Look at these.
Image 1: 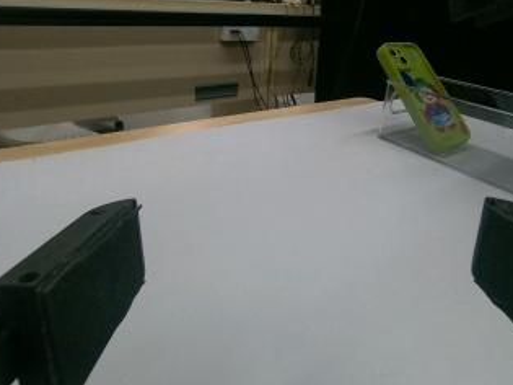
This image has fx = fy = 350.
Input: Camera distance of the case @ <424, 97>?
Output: 39.7 cm
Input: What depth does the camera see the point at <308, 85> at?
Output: 182.3 cm
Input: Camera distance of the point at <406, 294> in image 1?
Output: 21.6 cm
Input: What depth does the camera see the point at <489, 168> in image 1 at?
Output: 35.6 cm
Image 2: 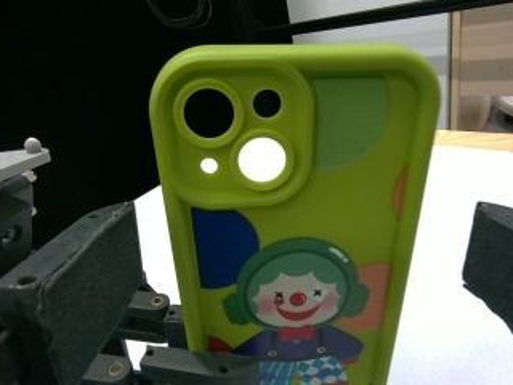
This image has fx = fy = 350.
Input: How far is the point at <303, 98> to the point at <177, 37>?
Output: 153.9 cm
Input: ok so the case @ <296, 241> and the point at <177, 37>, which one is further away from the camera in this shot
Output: the point at <177, 37>
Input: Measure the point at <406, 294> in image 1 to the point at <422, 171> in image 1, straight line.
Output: 19.9 cm
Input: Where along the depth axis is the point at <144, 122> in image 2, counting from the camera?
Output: 142.4 cm
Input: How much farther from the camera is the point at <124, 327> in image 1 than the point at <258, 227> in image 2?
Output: 10.1 cm
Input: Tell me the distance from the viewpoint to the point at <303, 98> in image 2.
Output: 7.3 cm
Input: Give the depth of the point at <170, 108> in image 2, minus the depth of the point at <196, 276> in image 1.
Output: -14.8 cm
